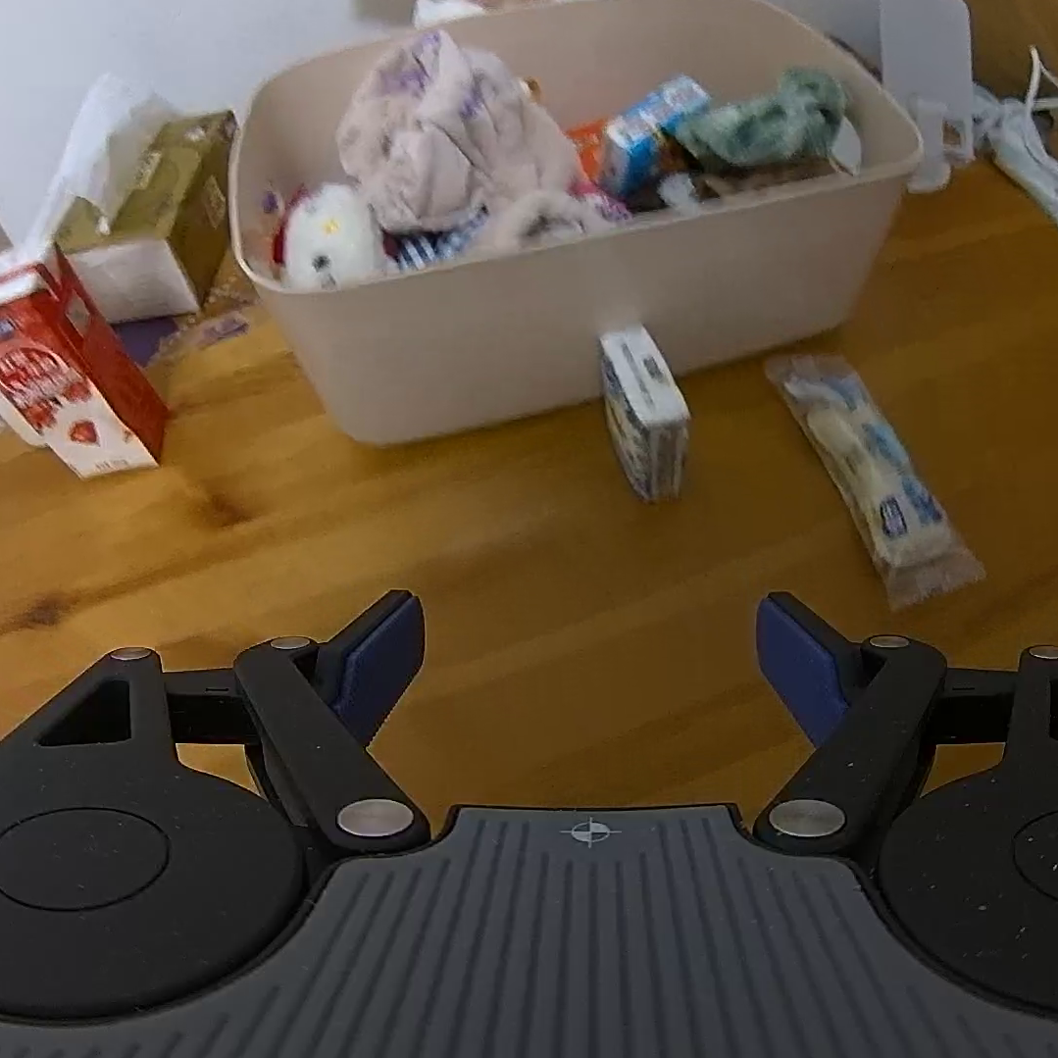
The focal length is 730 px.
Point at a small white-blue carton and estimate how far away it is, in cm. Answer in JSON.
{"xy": [644, 417], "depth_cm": 27.9}
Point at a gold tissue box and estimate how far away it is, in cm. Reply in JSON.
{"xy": [154, 221], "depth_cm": 35.5}
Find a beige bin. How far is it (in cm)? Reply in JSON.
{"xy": [556, 338], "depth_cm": 29.9}
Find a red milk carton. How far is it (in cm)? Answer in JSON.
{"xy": [51, 368], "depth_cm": 26.8}
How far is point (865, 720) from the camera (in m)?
0.076
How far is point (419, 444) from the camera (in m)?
0.348
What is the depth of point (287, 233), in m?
0.299
